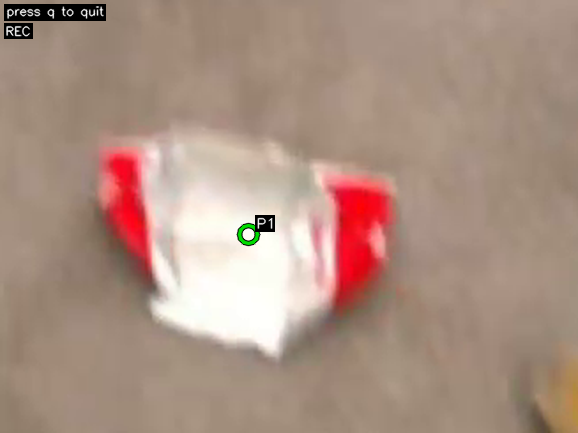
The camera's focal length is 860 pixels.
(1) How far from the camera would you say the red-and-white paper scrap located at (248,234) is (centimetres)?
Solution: Approx. 42.7 centimeters.
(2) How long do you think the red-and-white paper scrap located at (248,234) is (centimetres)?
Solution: Approx. 14.3 centimeters.
